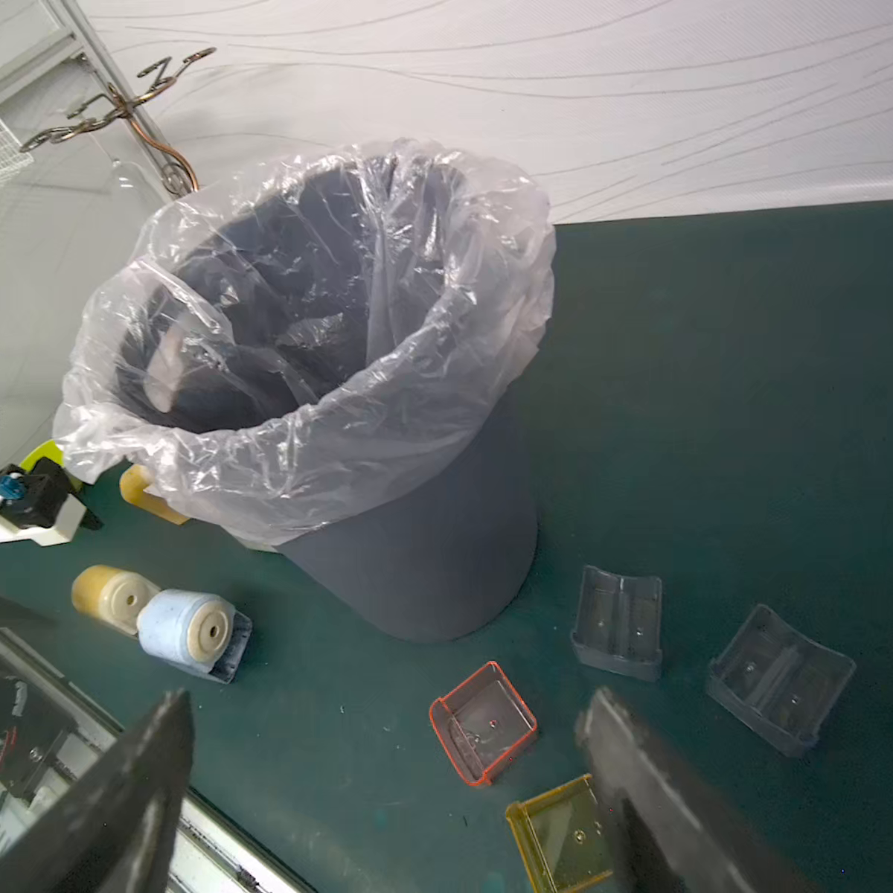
Query: How much up or down, in end-effector terms, separates the jaws' aim from the yellow tray seen at (557, 844)? Report lengths in cm. A rough figure will do. Just the number. Positive means down.
Result: 27
Query: Tell me how much farther the gripper must advance to line up with the red tray seen at (483, 722). Report lengths in cm. A rough figure will do. Just the number.
Result: 18
Query: Where do I need to move, side to side and up and down, to be pointing at the red tray seen at (483, 722)? Report lengths in cm. A rough figure will do. Just the number. Positive means right and down.
Result: (7, 26)
Query: Is the yellow tray seen at (557, 844) still farther away than 6 centimeters along the line the tool tip is pointing?
Result: yes
